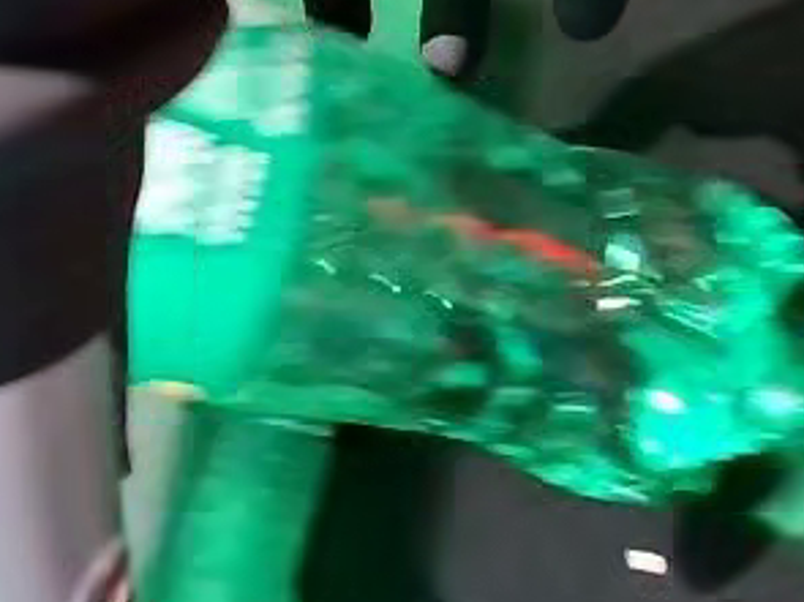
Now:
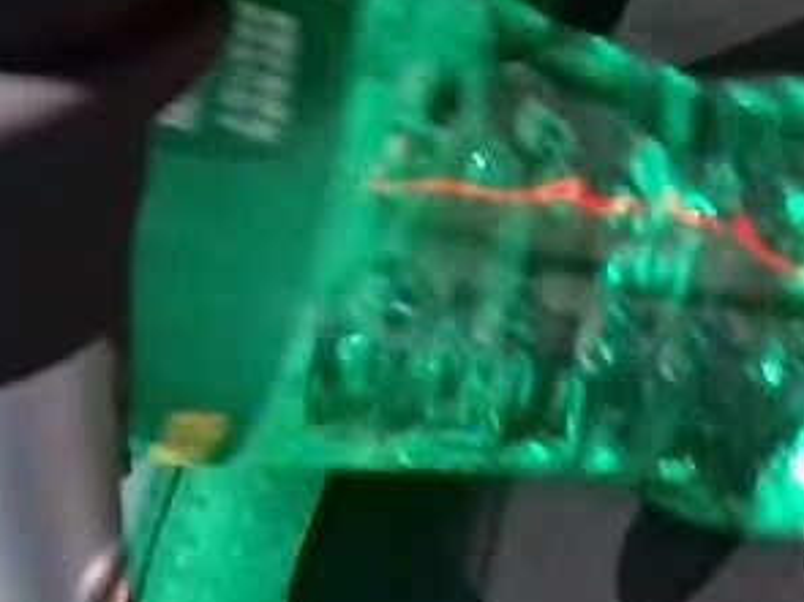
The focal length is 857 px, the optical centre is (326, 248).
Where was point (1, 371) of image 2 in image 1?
on the gripper
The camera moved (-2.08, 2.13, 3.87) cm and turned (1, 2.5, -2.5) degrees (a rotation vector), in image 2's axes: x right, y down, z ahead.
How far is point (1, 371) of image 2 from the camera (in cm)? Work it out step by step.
Same point in image 1: it moves with the camera, so can't triangulate
Depth ≈ 6.0 cm
